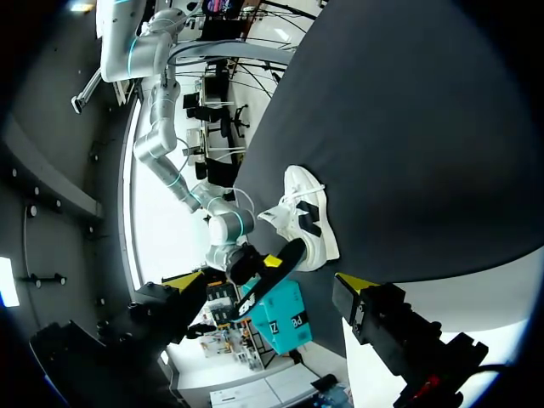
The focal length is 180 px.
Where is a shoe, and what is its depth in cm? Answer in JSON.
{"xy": [299, 217], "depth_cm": 42.7}
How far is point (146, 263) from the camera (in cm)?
271.7
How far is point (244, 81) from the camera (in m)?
2.99
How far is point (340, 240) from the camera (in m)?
0.42
